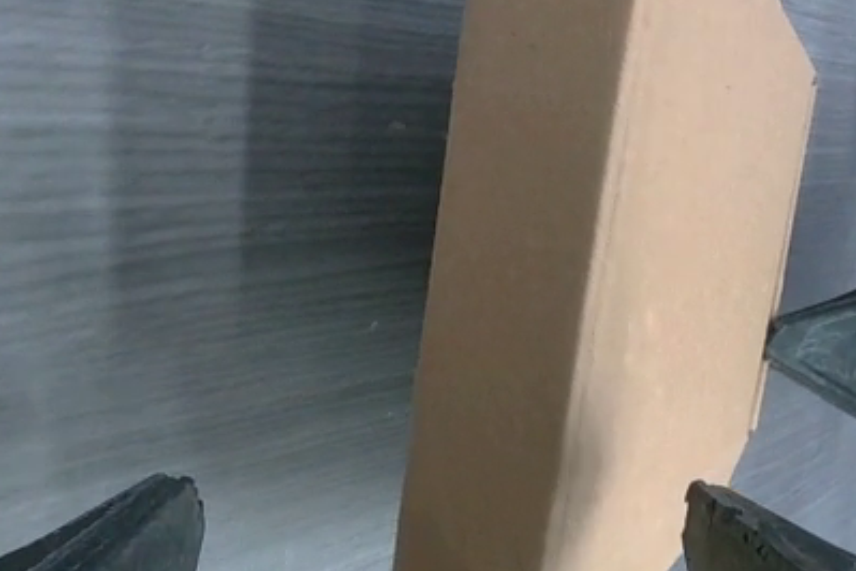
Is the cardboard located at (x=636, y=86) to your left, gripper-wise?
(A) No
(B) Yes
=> (A)
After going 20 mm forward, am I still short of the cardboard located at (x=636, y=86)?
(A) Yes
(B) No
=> (A)
